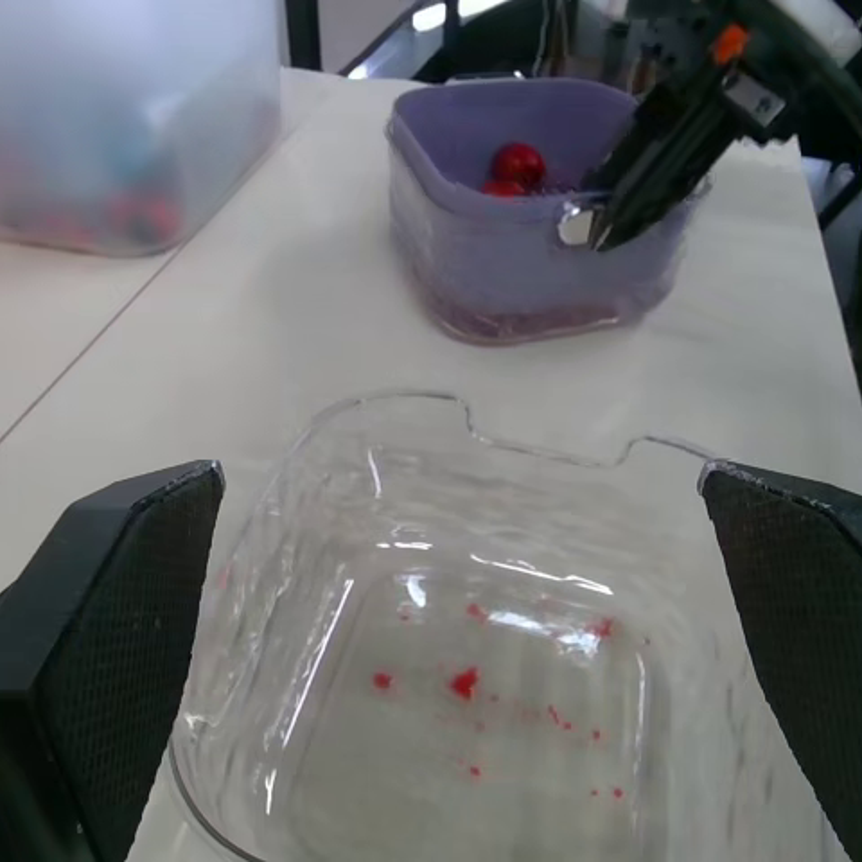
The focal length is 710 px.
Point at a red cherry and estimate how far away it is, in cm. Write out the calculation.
Position in the image: (516, 162)
Endpoints: (493, 157), (545, 171)
Size in pixels = sqrt((545 - 493)^2 + (171 - 157)^2) = 54 px
Actual size ≈ 3.3 cm
Distance from the camera = focal length * actual size / size in pixels = 710 * 3.3 / 54 = 43.4 cm
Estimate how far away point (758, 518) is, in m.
0.087
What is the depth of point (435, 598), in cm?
26.6
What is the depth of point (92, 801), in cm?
6.3
